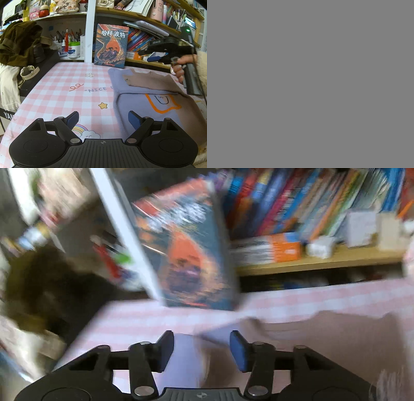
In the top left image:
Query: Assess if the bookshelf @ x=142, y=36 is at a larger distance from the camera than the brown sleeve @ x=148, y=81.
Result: yes
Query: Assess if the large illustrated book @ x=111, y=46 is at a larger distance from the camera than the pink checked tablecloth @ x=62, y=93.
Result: yes
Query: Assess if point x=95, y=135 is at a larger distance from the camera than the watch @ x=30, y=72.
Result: no
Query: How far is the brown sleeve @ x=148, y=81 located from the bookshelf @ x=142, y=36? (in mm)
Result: ~343 mm
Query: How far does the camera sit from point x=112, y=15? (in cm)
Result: 48.4 cm.
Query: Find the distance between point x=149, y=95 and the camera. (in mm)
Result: About 322 mm from the camera.
